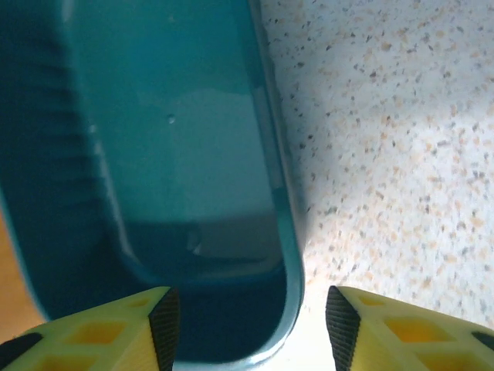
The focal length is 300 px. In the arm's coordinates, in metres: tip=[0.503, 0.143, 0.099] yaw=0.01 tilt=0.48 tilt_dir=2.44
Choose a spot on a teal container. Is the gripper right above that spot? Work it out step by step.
Teal container: pixel (144, 171)
Going straight down, the gripper lands at: (306, 229)
Gap right in the image ≈ -0.109 m
Gap up in the image ≈ 0.030 m
Image right, in the arm's axes = (cos(yaw), sin(yaw)) = (cos(0.01), sin(0.01)) = (1.000, 0.010)
Image up, in the arm's axes = (-sin(yaw), cos(yaw)) = (-0.010, 1.000)
Move = gap right × image right + gap up × image up = -0.109 × (1.000, 0.010) + 0.030 × (-0.010, 1.000) = (-0.109, 0.029) m
Target = tip + move = (0.503, 0.143) + (-0.109, 0.029) = (0.394, 0.172) m
Length of the move = √((-0.109)² + 0.029²) = 0.113 m
Lined up (within 0.02 m)? 0.113 ≥ 0.02, so no
